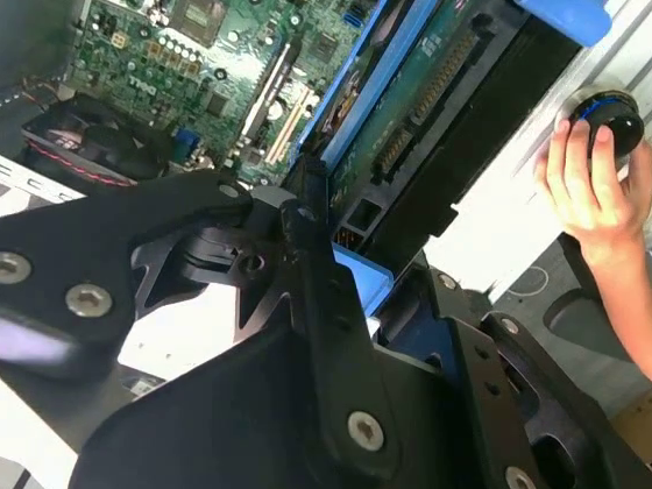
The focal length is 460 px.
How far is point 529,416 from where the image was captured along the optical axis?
104mm

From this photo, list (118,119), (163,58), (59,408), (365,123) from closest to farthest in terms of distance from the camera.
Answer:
(59,408), (365,123), (118,119), (163,58)

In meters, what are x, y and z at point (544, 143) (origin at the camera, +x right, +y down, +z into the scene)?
(0.227, -0.105, 0.477)

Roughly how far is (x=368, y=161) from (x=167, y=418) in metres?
0.086

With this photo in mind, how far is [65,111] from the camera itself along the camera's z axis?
1.162 ft

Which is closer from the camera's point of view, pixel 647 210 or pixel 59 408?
pixel 59 408

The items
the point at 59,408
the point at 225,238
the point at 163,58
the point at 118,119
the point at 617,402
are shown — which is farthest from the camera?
the point at 617,402

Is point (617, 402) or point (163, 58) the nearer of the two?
point (163, 58)

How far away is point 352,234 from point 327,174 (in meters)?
0.029

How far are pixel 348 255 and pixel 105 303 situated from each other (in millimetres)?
65

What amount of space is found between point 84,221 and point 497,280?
22.06 inches

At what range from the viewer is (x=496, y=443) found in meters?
0.074

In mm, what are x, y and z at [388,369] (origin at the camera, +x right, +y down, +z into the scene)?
(12, 23, 87)

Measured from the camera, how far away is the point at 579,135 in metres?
0.421

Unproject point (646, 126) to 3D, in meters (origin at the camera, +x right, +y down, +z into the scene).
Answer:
(0.325, -0.120, 0.462)

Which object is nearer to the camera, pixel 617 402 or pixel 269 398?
pixel 269 398

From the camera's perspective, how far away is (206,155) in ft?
1.483

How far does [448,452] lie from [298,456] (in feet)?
0.089

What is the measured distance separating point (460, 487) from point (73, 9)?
463 mm

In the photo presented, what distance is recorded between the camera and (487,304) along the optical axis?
589 millimetres

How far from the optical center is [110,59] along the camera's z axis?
0.417 metres

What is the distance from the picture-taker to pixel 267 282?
110 mm

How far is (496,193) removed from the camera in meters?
0.509
